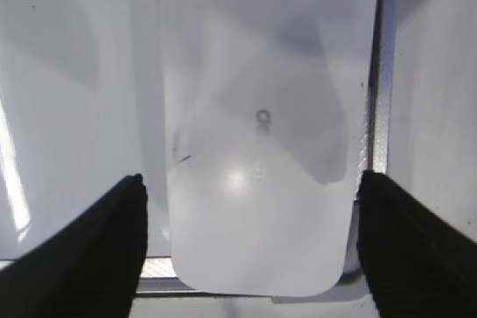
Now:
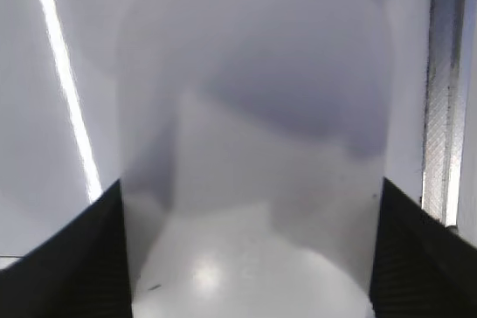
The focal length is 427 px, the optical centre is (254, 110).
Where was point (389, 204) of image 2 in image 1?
on the gripper
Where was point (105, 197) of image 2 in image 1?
on the gripper
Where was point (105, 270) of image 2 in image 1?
on the gripper
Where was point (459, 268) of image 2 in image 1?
on the gripper
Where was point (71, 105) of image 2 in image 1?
out of view
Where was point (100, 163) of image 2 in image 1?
out of view
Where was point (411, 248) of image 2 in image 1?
on the gripper
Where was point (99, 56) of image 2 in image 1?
out of view
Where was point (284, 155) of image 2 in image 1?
out of view
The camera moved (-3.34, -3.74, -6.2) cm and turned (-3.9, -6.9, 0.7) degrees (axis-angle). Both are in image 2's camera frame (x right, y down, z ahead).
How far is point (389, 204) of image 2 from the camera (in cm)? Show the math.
Match in image 1: it moves with the camera, so can't triangulate
Depth by eye ≈ 9.7 cm
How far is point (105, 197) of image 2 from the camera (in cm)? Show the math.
Match in image 1: it moves with the camera, so can't triangulate
Depth by eye ≈ 10.0 cm
